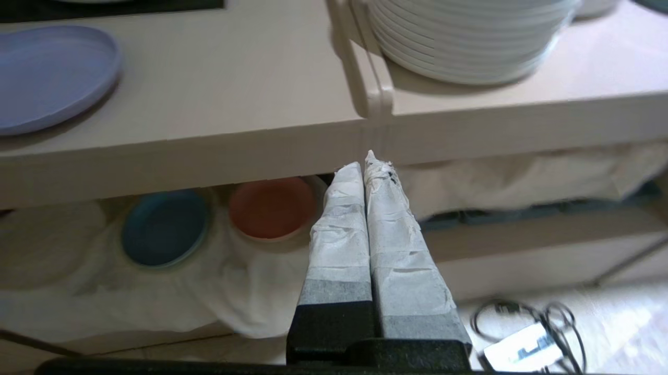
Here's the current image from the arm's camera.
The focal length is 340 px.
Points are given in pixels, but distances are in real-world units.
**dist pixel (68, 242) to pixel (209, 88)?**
63.2 centimetres

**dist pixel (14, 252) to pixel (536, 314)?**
147.9 centimetres

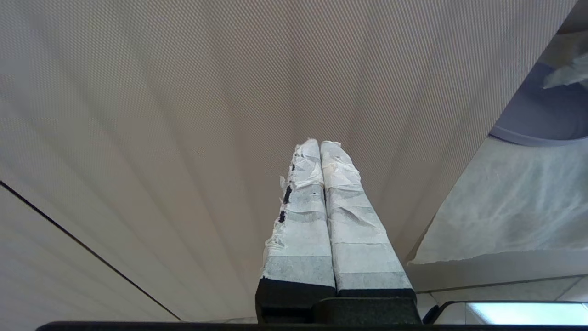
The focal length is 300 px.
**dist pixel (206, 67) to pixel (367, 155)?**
15.1 centimetres

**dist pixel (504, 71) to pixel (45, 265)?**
53.3 centimetres

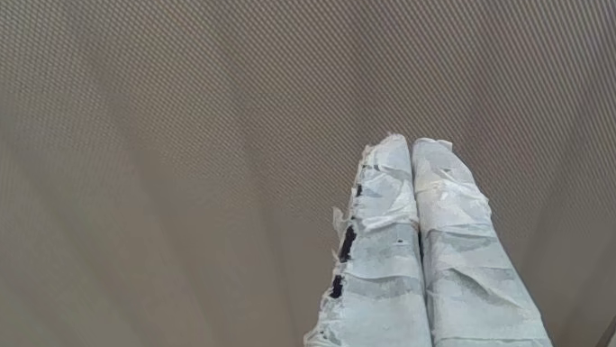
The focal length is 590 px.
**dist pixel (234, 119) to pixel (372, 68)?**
5.8 centimetres

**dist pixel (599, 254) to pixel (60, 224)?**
27.7 centimetres

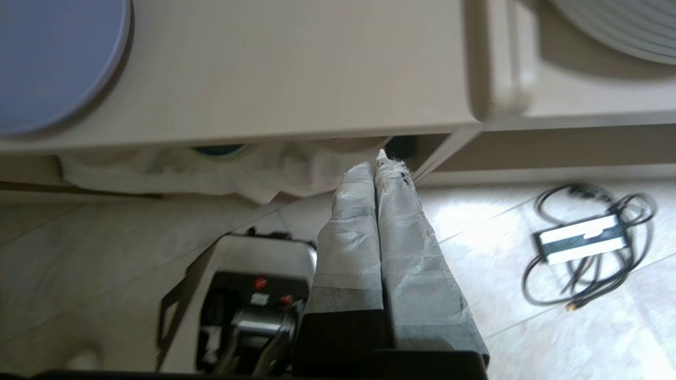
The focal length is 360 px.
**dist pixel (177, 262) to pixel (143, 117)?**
107.0 centimetres

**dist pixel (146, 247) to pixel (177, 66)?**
115.2 centimetres

